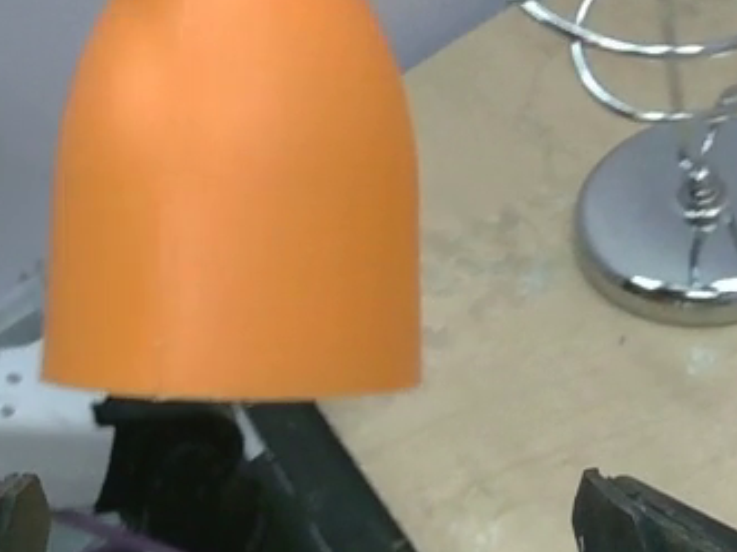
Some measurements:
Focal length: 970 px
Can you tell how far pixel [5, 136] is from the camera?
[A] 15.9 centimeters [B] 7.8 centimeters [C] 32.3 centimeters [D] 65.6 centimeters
D
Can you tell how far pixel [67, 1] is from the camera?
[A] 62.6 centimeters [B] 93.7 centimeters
A
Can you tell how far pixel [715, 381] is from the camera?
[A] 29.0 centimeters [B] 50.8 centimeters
B
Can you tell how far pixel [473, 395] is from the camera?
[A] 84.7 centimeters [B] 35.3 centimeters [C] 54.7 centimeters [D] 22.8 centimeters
C
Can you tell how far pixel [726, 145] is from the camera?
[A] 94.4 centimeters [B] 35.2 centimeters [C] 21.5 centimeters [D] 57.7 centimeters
D
